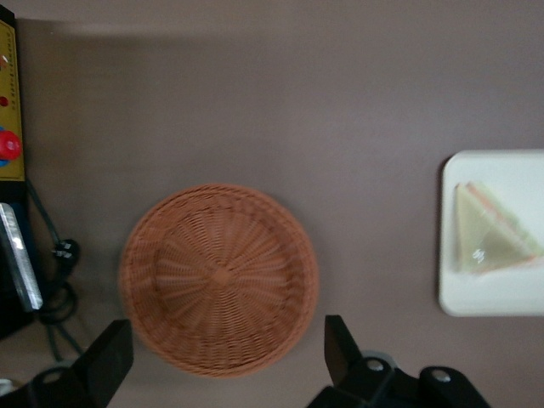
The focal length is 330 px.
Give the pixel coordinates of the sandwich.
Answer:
[488,239]

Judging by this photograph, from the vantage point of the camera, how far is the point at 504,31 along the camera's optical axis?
51.2 cm

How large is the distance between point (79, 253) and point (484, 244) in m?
0.660

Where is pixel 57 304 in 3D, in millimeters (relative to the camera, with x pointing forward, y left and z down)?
(537, 356, 158)

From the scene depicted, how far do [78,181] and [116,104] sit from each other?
0.138 metres

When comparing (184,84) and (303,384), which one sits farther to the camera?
(303,384)

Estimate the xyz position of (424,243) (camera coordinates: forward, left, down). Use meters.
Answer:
(0.538, -0.246, 0.057)

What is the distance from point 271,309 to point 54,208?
38.7cm

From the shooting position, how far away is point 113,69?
515 millimetres

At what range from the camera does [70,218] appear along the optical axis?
53.2 centimetres

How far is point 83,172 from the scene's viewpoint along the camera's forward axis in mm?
527

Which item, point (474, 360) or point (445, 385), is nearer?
point (445, 385)

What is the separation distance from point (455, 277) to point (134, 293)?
0.510 meters

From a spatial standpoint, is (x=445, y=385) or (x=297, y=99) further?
(x=297, y=99)

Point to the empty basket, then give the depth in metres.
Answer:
[219,277], 0.527 metres

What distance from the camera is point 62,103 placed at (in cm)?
51.9

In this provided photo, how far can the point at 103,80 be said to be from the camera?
51.7 centimetres

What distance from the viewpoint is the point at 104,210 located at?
20.89 inches

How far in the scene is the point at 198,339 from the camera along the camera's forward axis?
528 mm

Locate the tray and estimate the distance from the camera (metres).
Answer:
(501, 300), 0.543 metres
